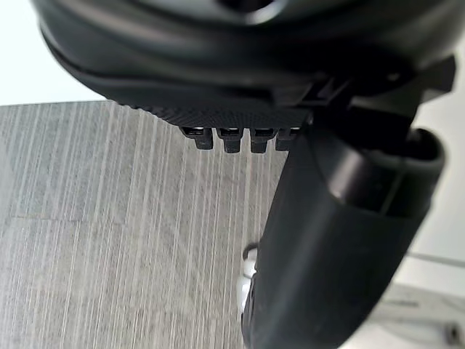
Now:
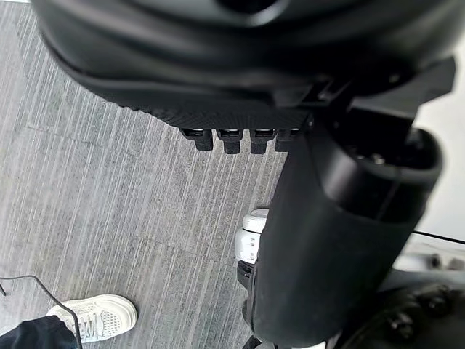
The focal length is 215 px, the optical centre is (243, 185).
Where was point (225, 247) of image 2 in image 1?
[225, 301]
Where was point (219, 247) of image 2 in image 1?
[218, 303]
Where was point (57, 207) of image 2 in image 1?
[50, 292]
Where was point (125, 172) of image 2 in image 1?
[113, 243]
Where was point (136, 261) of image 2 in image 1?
[135, 335]
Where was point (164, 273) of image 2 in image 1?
[166, 344]
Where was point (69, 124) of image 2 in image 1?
[55, 207]
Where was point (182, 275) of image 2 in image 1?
[185, 343]
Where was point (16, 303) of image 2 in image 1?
out of view
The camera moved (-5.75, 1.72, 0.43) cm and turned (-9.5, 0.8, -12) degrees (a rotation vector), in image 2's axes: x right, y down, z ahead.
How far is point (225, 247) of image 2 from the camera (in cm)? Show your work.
Same point in image 1: (225, 301)
Lens distortion: small
Without the rotation = (225, 301) rotated by (9.5, -0.8, 12) degrees = (205, 253)
Shift in x = 205 - 225 = -20 px
Pixels from centre = 205 - 243 = -38 px
Depth = (focal length * move right - pixels from centre * move ahead) / shift = (215 * (-5.75) - (-38) * 0.43) / (-20) = (-1236.25 - (-16.34)) / (-20) = -1219.91 / (-20) = 61.0 cm
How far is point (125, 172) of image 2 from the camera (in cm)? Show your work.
Same point in image 1: (113, 243)
Lens distortion: small
Without the rotation = (113, 243) rotated by (9.5, -0.8, 12) degrees = (106, 179)
Shift in x = 106 - 125 = -19 px
Pixels from centre = 106 - 243 = -137 px
Depth = (focal length * move right - pixels from centre * move ahead) / shift = (215 * (-5.75) - (-137) * 0.43) / (-19) = (-1236.25 - (-58.91)) / (-19) = -1177.34 / (-19) = 62.0 cm
